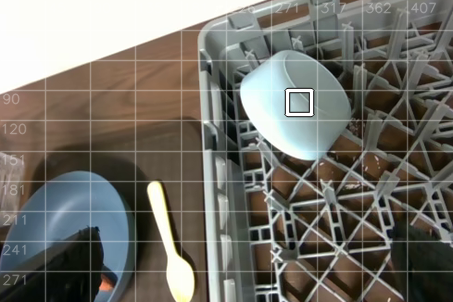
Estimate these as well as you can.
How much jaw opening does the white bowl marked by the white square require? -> About 10.3 centimetres.
